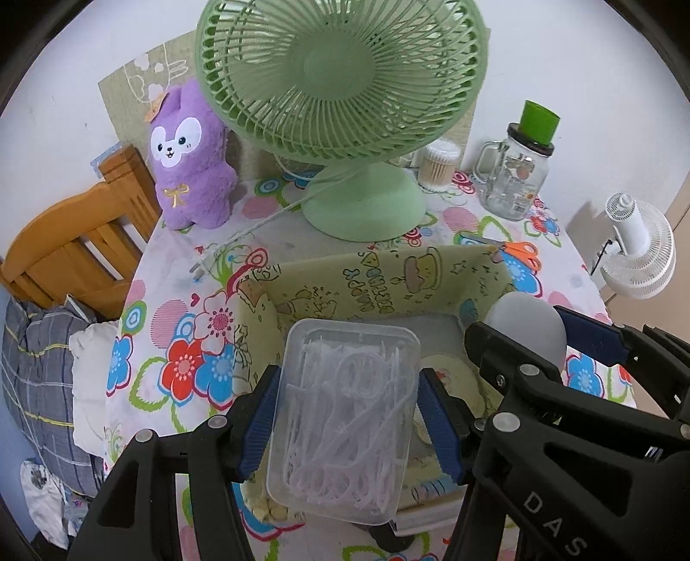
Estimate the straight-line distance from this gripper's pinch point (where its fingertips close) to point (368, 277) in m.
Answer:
0.081

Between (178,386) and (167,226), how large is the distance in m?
0.259

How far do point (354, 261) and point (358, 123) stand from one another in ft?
0.334

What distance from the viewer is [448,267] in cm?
19.3

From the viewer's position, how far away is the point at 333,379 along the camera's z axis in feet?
0.360

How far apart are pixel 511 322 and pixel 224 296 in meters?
0.279

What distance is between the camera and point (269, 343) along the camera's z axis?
0.186 m

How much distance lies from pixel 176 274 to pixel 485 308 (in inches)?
14.15

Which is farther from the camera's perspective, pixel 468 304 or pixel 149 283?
pixel 149 283

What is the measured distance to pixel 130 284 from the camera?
0.514 m

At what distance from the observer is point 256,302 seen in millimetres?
174

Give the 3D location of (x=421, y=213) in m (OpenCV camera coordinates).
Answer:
(0.100, -0.120, 0.339)

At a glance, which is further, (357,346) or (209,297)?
(209,297)

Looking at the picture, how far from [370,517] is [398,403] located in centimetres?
5.2

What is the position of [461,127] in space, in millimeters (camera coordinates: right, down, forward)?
(189, -293, 345)

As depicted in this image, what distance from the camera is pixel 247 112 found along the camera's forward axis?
0.495 ft

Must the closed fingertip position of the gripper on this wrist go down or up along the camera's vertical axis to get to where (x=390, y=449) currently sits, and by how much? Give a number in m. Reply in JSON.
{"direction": "down", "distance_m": 0.025}

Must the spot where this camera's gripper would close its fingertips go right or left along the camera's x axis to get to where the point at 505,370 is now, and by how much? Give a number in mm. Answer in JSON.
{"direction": "right", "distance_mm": 56}

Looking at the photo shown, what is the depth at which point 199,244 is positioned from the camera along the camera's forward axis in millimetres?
324

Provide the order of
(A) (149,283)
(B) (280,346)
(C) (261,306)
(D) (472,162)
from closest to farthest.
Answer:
(C) (261,306), (B) (280,346), (A) (149,283), (D) (472,162)

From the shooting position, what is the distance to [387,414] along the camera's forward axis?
0.100 metres

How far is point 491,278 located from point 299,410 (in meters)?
0.170

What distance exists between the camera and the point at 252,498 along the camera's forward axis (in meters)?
0.103

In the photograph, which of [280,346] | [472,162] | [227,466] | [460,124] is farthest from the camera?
[472,162]

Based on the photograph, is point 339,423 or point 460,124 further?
point 460,124

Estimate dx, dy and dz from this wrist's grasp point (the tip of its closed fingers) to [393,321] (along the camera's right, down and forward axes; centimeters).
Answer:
(4.3, -1.6, 11.8)

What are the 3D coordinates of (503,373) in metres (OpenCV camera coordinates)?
(0.054, 0.025, 0.079)
